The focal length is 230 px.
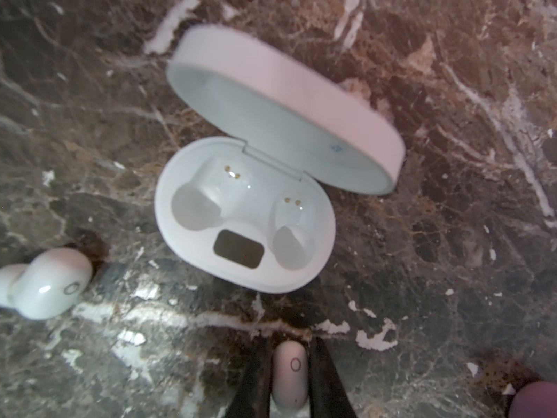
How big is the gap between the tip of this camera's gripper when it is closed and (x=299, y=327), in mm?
10

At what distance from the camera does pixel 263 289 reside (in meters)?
0.078

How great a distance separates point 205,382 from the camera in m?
0.094

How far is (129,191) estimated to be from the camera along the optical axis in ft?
0.289

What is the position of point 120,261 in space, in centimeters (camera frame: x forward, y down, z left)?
(8.8, 1.8, 5.8)

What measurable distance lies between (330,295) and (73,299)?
0.306 ft

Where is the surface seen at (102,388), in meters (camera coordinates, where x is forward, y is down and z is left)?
(0.089, 0.063, 0.066)

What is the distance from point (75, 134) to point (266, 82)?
3.19 inches

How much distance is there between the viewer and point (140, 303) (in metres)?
0.090

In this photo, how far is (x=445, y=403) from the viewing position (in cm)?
11.1

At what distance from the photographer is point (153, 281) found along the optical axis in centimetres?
9.0

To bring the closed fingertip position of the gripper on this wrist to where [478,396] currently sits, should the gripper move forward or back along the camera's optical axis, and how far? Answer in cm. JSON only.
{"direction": "forward", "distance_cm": 2.1}

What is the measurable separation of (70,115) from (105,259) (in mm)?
48

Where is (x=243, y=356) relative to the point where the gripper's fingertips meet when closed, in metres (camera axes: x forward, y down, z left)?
(0.003, 0.004, 0.017)

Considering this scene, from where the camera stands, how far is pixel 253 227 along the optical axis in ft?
0.249

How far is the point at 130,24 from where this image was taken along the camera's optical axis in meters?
0.087

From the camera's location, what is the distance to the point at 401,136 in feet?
0.336

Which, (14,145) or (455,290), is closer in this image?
(14,145)

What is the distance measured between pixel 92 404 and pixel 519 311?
19.8cm

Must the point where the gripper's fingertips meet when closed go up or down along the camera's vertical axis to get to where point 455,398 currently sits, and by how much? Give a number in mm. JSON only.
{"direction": "down", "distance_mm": 36}

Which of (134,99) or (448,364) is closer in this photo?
(134,99)

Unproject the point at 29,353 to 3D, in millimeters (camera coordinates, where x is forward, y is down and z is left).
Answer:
(85, 48, 88)

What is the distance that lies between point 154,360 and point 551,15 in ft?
0.756

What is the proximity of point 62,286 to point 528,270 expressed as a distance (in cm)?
20.1
